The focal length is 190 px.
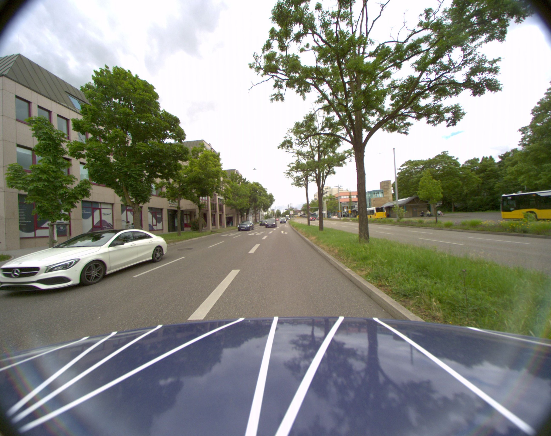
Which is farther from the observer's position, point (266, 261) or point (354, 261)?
point (266, 261)

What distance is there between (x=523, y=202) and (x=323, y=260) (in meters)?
26.9

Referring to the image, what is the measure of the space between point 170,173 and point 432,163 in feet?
161

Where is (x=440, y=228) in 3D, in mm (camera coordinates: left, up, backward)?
(-15529, -798, -18287)

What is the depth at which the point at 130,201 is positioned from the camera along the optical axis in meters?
12.6

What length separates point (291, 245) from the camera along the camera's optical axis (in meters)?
11.7

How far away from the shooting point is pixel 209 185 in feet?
71.4

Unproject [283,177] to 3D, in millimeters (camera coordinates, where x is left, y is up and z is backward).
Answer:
(-662, 4134, -18686)

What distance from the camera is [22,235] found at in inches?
513

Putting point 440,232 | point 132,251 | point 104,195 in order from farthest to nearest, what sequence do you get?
point 104,195 → point 440,232 → point 132,251

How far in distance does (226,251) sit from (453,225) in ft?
65.9

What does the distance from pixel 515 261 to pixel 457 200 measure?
71.6 m

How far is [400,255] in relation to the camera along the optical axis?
5.92 m

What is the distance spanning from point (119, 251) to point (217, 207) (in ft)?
107

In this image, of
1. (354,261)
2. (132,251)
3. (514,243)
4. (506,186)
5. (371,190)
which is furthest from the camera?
(371,190)

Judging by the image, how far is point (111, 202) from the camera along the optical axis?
63.2 feet

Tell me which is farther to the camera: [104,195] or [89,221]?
[104,195]

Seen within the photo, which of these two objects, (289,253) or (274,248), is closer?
(289,253)

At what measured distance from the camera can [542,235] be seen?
11097mm

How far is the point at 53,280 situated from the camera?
452 centimetres

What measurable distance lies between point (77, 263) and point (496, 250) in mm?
14816

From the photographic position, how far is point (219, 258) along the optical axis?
8602mm

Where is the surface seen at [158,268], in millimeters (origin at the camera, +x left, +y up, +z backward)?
(4479, -1818, -7367)
